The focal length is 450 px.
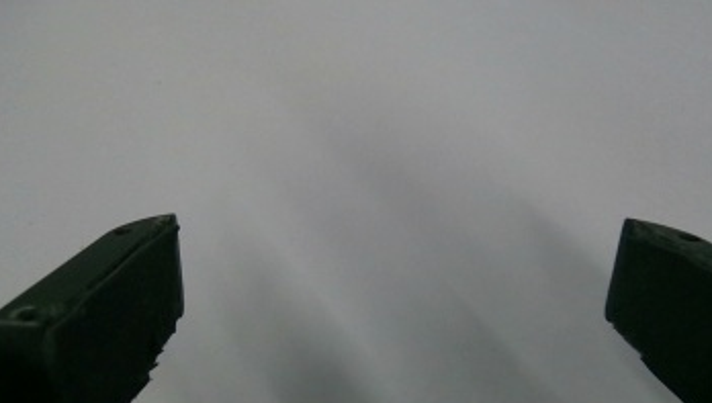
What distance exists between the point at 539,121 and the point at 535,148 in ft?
0.041

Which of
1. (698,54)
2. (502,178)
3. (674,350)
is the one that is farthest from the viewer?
(698,54)

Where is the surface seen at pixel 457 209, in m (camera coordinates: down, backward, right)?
(0.003, -0.143, 0.032)

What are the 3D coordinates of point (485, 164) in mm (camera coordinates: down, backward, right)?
(-12, -151, 44)

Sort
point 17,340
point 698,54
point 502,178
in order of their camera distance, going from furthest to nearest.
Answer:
point 698,54 > point 502,178 > point 17,340

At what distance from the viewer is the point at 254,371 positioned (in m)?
0.120

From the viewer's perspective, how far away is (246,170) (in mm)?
153

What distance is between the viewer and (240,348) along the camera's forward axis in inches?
4.84

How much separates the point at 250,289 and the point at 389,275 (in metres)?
0.041

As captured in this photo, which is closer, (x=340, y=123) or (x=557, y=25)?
(x=340, y=123)

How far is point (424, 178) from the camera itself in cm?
14.9

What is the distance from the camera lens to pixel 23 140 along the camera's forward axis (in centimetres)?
16.4

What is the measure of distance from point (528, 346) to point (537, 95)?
0.308 ft

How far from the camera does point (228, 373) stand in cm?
12.0

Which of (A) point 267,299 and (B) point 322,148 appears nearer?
(A) point 267,299

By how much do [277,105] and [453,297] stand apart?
0.095m

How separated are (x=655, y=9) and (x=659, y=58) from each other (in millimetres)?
31

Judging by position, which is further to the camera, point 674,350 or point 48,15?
point 48,15

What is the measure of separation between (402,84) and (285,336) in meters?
0.102

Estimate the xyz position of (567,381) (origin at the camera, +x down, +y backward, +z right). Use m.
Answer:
(0.047, -0.116, 0.055)

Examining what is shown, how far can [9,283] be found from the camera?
0.443 ft

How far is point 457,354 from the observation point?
120 mm

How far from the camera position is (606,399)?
113 mm
